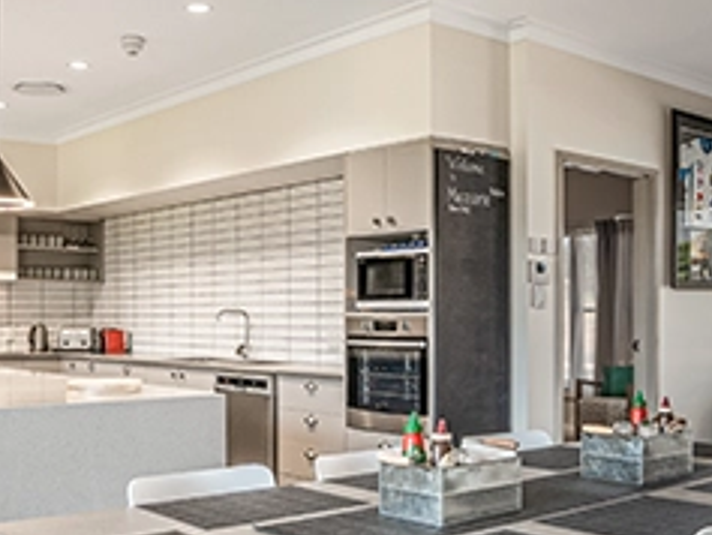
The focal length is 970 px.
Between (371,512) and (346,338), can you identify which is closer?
(371,512)

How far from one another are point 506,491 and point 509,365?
3096mm

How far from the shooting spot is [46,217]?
867 cm

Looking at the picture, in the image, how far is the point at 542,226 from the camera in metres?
5.47

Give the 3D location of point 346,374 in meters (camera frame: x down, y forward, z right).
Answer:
(0.60, 5.41, -0.06)

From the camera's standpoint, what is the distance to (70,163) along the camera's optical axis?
831 centimetres

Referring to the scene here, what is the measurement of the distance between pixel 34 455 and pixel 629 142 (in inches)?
163

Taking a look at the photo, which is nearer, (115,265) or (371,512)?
(371,512)

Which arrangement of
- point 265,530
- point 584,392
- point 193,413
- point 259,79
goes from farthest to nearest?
point 584,392 → point 259,79 → point 193,413 → point 265,530

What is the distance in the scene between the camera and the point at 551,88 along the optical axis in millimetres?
5573

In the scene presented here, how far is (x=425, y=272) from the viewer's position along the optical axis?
199 inches

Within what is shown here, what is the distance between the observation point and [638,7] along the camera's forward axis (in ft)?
16.8

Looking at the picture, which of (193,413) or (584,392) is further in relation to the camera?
(584,392)

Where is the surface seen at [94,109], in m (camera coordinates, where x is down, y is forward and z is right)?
(-1.19, 7.40, -2.01)

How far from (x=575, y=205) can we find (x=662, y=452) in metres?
6.25

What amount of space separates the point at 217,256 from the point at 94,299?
2101 mm

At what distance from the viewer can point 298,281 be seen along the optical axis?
6640mm

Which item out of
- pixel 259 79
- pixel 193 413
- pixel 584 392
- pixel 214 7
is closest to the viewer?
pixel 193 413

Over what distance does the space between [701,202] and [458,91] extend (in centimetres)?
240

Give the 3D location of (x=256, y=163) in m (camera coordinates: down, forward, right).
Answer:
(-0.63, 6.07, -0.63)

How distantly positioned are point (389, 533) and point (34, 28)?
4097mm

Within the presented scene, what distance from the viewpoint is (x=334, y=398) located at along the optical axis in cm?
546

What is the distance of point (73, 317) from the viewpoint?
879 cm
